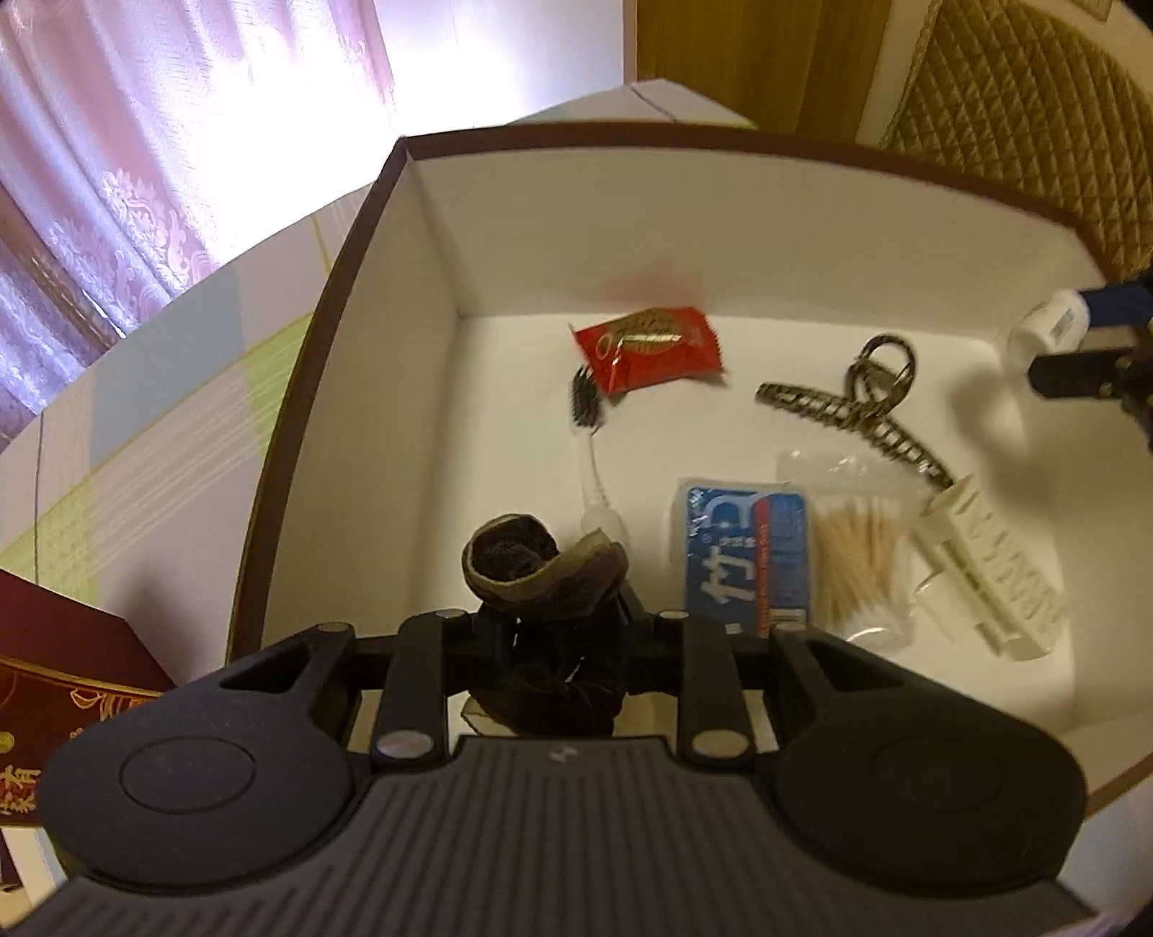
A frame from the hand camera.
Prompt: In the camera's view, should the gripper head right or left to get from the red snack packet located at (648,346) to the white clip?
Response: right

Prompt: As a shutter curtain closes across the frame starting from the left, which is hidden last, the white clip or the red snack packet located at (648,346)?
Response: the white clip

